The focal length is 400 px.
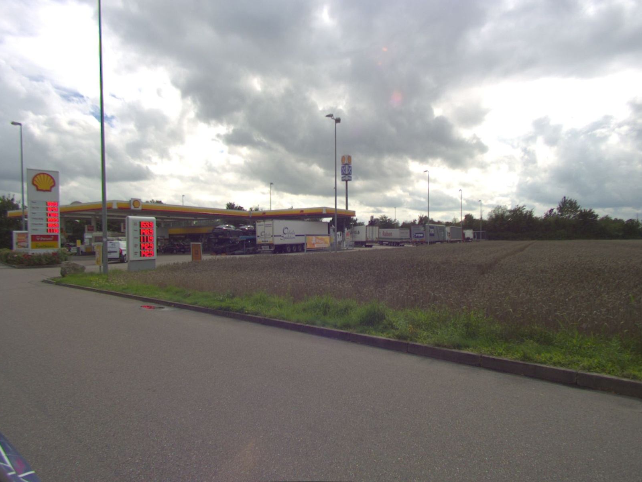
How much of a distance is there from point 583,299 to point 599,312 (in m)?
0.37

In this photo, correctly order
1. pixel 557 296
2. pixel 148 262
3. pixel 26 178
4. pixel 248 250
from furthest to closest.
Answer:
pixel 248 250 → pixel 26 178 → pixel 148 262 → pixel 557 296

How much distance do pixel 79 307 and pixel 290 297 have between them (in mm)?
5383

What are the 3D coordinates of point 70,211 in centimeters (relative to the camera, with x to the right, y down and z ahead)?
(-2814, -326, 4417)

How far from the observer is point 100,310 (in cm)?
927

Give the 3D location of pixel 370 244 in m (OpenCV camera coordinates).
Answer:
(9.30, 0.73, 74.94)

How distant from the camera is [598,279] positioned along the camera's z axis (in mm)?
7768

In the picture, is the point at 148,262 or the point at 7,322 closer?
the point at 7,322

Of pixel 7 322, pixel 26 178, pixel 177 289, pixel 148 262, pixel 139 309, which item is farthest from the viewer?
pixel 26 178

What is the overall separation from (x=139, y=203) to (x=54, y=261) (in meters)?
14.8

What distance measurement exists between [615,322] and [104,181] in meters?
18.1

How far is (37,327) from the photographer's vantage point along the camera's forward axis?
23.8 ft

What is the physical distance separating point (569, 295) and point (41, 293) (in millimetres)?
14499

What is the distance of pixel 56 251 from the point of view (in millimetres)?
30640

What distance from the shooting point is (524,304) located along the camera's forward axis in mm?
6478

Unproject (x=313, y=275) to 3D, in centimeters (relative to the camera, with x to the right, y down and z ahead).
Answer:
(-22, 97, 1141)

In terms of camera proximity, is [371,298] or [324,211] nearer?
[371,298]

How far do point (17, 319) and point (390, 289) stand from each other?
7814 mm

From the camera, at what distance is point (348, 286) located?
348 inches

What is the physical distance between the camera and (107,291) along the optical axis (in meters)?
12.3

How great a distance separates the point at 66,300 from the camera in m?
11.1

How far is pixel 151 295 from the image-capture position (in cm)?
1084

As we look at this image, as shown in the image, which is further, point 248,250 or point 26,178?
point 248,250
